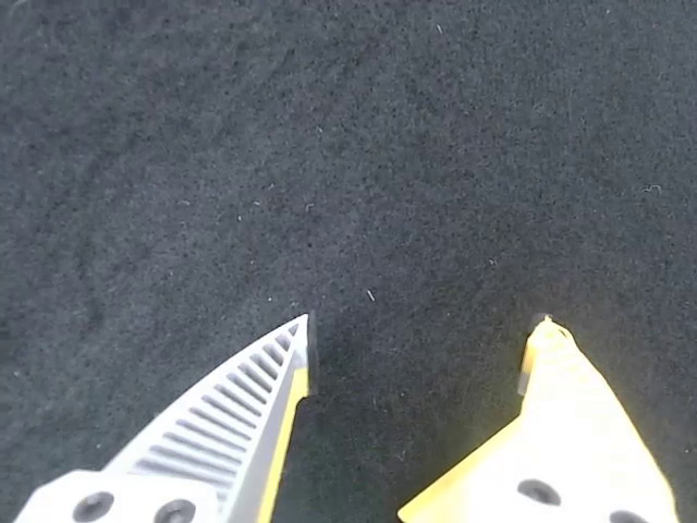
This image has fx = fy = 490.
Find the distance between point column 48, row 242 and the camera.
0.136m
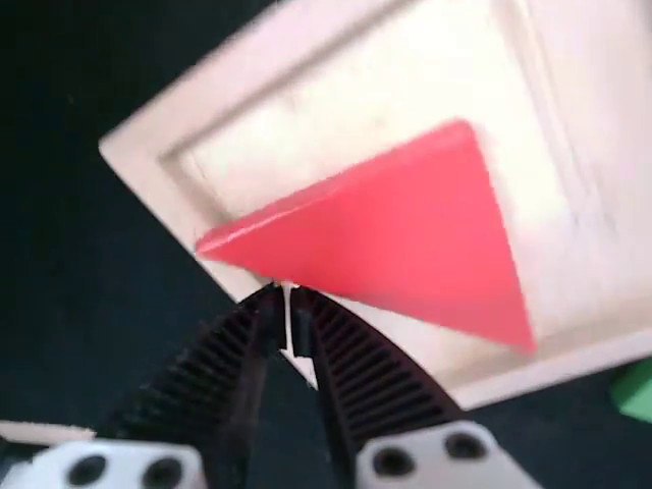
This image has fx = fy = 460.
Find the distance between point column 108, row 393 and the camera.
0.171m
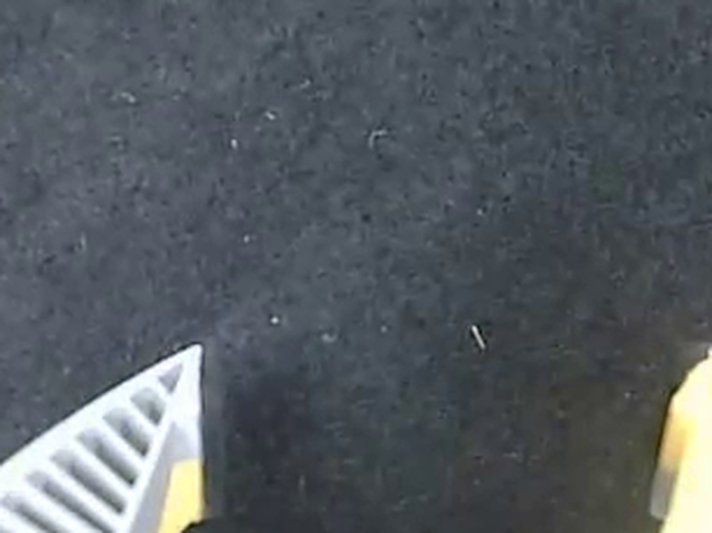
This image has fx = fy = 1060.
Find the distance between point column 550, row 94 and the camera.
0.168m
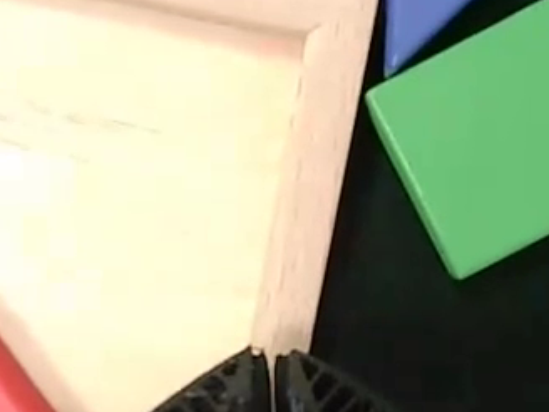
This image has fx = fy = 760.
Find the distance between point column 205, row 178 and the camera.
0.140m
